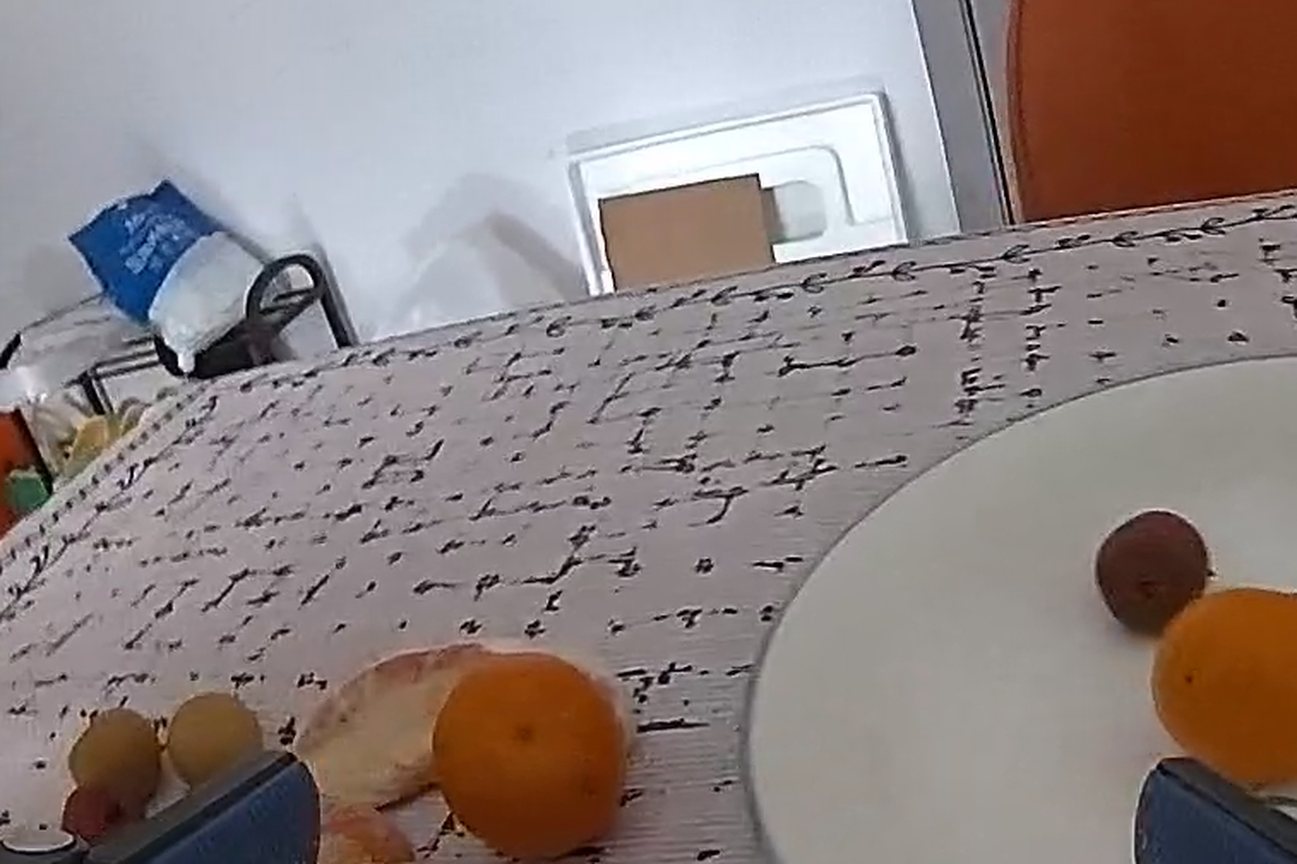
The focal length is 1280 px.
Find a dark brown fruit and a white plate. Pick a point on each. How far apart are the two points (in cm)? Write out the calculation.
Dark brown fruit: pixel (1150, 568), depth ≈ 25.4 cm
White plate: pixel (926, 698), depth ≈ 24.7 cm
Difference across the image ≈ 5.4 cm
Depth difference = 25.4 - 24.7 = 0.7 cm
Distance = √(difference across the image² + depth difference²) = √(5.4² + 0.7²) = 5.4 cm
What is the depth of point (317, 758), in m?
0.294
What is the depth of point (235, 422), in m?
0.565
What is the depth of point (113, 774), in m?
0.306
